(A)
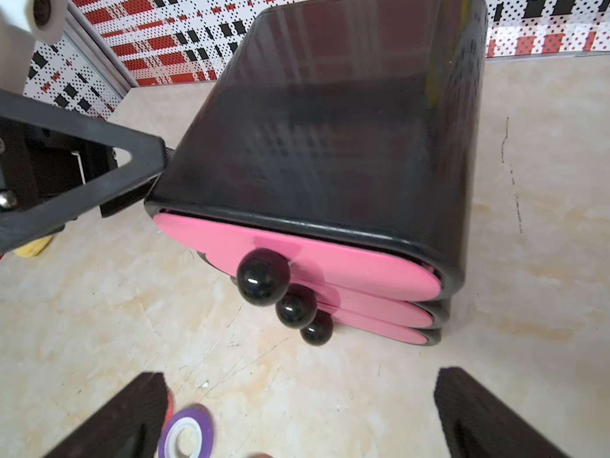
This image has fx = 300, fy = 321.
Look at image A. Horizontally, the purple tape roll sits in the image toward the left.
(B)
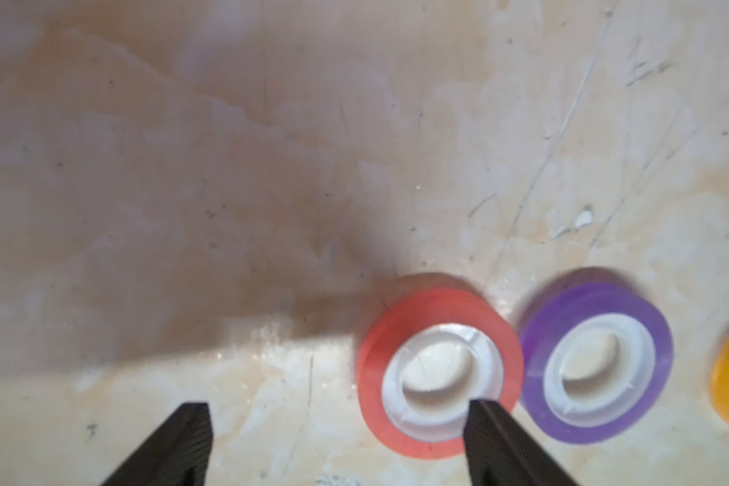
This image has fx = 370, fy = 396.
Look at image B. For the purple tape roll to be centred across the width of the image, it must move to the left.
